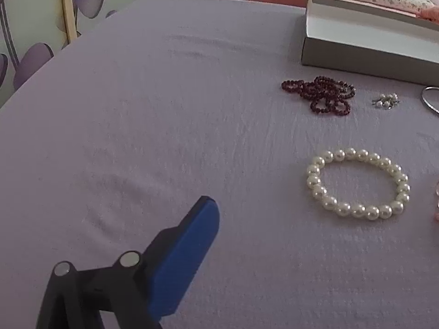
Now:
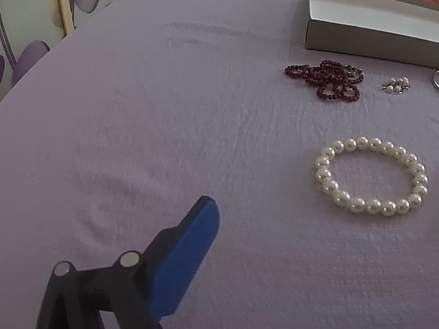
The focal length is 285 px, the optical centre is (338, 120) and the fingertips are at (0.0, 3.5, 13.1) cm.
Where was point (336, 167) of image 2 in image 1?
[326, 175]
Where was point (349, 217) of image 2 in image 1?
[336, 221]
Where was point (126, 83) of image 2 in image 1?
[130, 92]
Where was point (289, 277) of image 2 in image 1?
[280, 274]
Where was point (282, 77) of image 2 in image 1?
[279, 91]
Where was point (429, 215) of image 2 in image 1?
[410, 220]
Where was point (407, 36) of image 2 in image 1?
[399, 55]
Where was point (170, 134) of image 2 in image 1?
[174, 142]
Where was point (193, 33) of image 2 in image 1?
[195, 46]
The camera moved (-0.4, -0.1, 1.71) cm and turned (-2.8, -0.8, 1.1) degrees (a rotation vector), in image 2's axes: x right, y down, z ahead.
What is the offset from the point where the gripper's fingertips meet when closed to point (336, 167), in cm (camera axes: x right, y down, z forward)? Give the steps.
Match in image 1: (326, 175)
Lens distortion: small
Corrected for the turn = (326, 175) rotated by (2.8, 0.8, -1.1) degrees = (331, 161)
Shift in y = 161 - 167 = -6 px, too small to triangulate
Estimated depth ≈ 18.4 cm
Right of the camera = (x - centre x) · depth / focal length = (336 - 338) · 18.4 / 285 = -0.1 cm
Down from the camera = (y - centre y) · depth / focal length = (167 - 120) · 18.4 / 285 = 3.0 cm
From the fingertips = (right, down, depth) - fingertips = (-0.1, 3.0, 18.4) - (0.0, 3.5, 13.1) = (-0.1, -0.5, 5.3) cm
Between the fingers? no
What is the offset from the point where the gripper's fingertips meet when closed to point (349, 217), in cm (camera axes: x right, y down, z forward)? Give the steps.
Match in image 1: (336, 221)
Lens distortion: small
Corrected for the turn = (336, 221) rotated by (2.8, 0.8, -1.1) degrees = (342, 206)
Shift in y = 206 - 217 = -11 px
Pixels from centre = 206 - 120 = 86 px
Depth = (focal length · move down - pixels from centre · move ahead) / shift = (285 · (-0.1) - 86 · 1.71) / (-11) = (-28.5 - 147.06) / (-11) = -175.56 / (-11) = 16.0 cm
Right of the camera ≈ 0.6 cm
Down from the camera ≈ 5.7 cm
From the fingertips = (right, down, depth) - fingertips = (0.6, 5.7, 16.0) - (0.0, 3.5, 13.1) = (0.6, 2.2, 2.9) cm
Between the fingers? no
